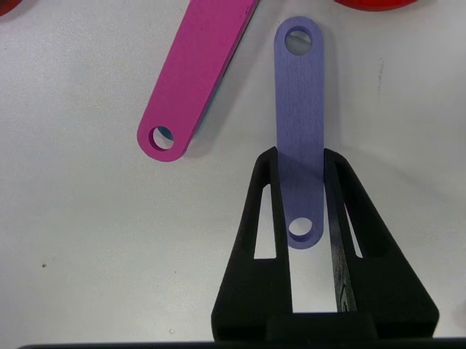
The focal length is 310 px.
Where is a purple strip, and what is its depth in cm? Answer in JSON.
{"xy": [299, 97], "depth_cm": 10.9}
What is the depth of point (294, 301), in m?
0.151
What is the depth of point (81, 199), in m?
0.140
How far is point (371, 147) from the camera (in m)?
0.129
